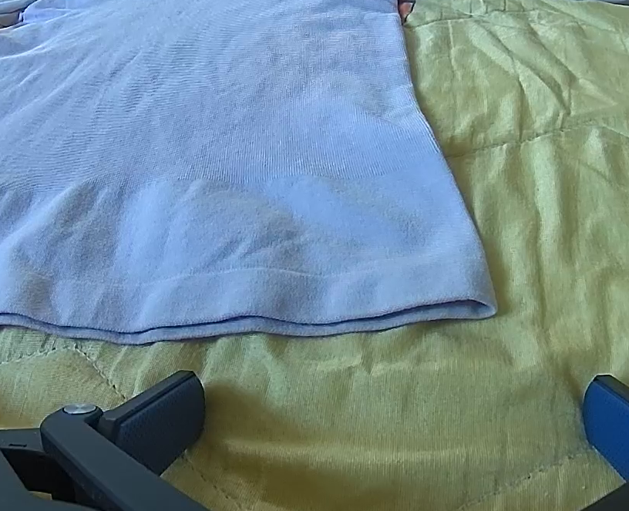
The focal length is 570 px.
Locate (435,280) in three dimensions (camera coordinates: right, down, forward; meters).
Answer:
(0.036, 0.007, 0.166)

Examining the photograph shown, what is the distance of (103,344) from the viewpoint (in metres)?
0.165

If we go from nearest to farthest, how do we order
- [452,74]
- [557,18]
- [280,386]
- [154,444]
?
[154,444]
[280,386]
[452,74]
[557,18]

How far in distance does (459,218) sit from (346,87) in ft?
0.342

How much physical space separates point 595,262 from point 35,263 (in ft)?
0.616

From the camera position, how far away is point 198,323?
164 millimetres

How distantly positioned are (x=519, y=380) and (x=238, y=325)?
7.9 centimetres

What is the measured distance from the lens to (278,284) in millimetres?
170

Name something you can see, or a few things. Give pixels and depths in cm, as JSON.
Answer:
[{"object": "lilac sweater", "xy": [156, 131], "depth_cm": 24.1}]

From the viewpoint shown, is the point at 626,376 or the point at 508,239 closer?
the point at 626,376

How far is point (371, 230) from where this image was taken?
0.612 feet

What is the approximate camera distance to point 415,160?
8.10 inches

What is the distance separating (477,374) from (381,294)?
3.7 cm

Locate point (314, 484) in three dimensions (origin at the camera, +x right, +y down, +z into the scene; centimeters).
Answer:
(-0.1, 5.4, 12.9)

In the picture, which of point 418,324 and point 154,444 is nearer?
point 154,444

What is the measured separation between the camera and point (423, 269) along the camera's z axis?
170mm

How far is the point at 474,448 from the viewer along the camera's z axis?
0.429 ft

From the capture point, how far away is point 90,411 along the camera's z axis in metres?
0.095
